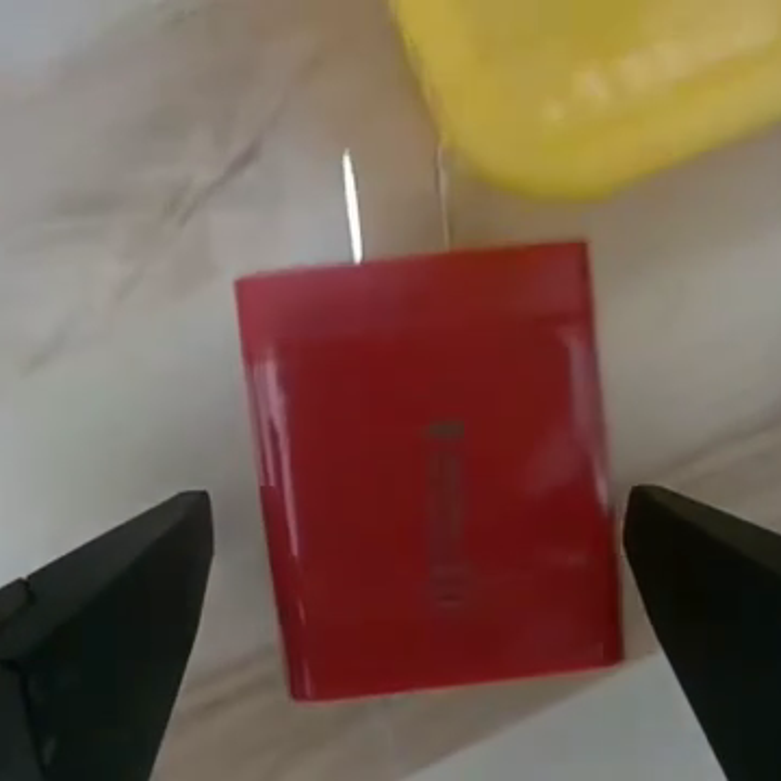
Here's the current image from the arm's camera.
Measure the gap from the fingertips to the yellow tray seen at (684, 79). 0.070 m.
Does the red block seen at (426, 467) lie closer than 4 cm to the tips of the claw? Yes.
